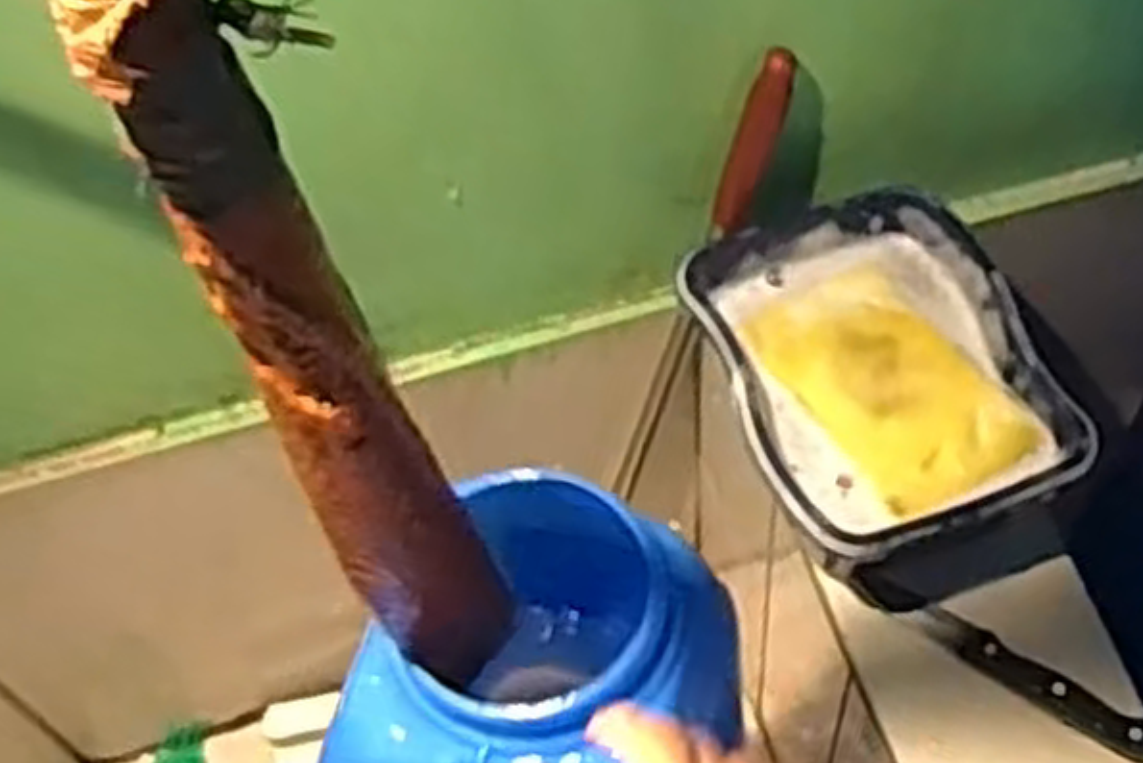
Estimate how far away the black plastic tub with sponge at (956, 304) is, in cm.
78.6
